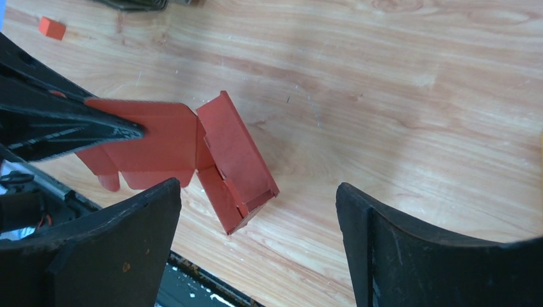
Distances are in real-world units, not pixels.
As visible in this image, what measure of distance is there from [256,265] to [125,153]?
19.7 centimetres

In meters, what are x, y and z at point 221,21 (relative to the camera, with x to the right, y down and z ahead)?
(-0.060, -0.166, 0.346)

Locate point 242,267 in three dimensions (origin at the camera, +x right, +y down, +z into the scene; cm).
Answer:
(-3.3, 14.2, 33.8)

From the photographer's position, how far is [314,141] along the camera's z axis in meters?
0.303

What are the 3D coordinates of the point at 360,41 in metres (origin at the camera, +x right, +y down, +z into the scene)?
(0.095, -0.115, 0.283)

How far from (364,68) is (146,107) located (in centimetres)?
21.1

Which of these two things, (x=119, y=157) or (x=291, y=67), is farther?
(x=291, y=67)

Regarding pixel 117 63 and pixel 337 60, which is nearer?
pixel 337 60

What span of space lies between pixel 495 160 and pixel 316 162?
16.0cm

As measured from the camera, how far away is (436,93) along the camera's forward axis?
0.844ft

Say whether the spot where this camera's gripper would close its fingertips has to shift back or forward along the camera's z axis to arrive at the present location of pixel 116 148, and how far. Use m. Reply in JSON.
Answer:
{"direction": "forward", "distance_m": 0.083}

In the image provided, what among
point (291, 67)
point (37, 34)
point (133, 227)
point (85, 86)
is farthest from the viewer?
point (37, 34)

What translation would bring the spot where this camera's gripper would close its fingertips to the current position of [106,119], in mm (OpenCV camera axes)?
(-106, -41, 39)

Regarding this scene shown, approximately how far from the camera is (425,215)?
0.262 m

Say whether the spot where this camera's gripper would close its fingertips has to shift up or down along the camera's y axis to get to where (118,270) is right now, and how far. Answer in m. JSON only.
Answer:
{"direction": "down", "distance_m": 0.021}

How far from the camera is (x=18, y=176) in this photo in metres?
0.505

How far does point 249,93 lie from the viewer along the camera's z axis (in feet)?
1.089

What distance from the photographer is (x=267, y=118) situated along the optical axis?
1.060 ft

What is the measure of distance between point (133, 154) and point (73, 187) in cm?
31.0

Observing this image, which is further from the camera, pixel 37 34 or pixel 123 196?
pixel 37 34

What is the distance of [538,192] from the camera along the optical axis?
230 millimetres

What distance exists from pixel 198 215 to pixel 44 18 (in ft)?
1.382

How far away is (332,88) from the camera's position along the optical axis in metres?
0.294

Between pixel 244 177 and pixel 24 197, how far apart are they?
0.487 meters

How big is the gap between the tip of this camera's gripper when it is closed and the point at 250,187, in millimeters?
22

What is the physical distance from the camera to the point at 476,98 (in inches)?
9.66

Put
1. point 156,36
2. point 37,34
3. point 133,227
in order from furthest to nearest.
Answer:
1. point 37,34
2. point 156,36
3. point 133,227
